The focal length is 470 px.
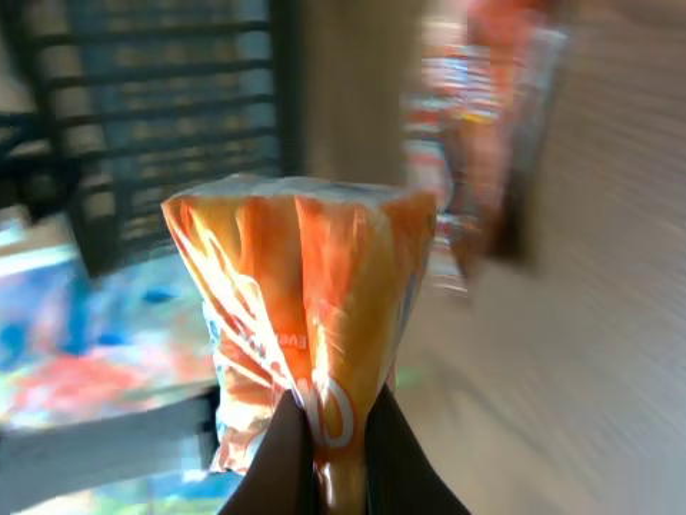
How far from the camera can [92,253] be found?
1.631ft

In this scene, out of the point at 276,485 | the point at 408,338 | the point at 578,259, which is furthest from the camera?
the point at 408,338

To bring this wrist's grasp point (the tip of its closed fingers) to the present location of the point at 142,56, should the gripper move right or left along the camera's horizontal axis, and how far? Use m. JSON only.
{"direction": "left", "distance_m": 0.187}

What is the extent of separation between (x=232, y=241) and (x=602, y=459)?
17.9 cm

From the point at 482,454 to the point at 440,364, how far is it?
5.9cm

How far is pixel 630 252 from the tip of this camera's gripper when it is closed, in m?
0.121

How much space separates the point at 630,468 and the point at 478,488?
13.8 centimetres

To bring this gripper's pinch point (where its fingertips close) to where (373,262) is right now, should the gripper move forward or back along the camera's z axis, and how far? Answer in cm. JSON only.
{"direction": "back", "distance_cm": 2.1}

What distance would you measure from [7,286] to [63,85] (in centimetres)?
69.3

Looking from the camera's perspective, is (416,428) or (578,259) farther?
(416,428)

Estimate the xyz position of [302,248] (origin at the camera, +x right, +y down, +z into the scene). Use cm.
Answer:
(-0.7, -0.2, 7.9)

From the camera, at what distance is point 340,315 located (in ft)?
0.241

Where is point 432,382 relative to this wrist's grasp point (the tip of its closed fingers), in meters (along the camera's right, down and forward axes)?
(0.066, 0.053, 0.232)

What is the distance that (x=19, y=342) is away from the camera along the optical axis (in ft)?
3.068

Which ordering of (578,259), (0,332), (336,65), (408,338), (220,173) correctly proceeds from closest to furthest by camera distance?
(578,259)
(408,338)
(336,65)
(220,173)
(0,332)

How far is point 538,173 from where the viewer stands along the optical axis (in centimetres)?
18.9

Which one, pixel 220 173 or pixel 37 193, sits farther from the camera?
pixel 220 173

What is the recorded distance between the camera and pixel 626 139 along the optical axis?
149 millimetres

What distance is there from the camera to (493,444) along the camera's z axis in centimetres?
26.3

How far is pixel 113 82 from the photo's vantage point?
0.431m

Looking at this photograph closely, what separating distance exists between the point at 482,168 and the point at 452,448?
8.14 inches

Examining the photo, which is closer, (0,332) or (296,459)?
(296,459)

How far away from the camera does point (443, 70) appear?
0.184m

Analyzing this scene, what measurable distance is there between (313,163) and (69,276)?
71.5cm

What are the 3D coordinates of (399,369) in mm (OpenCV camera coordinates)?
(46, 93, 387)

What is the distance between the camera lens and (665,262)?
0.144 metres

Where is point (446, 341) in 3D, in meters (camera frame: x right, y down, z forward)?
(0.065, 0.053, 0.295)
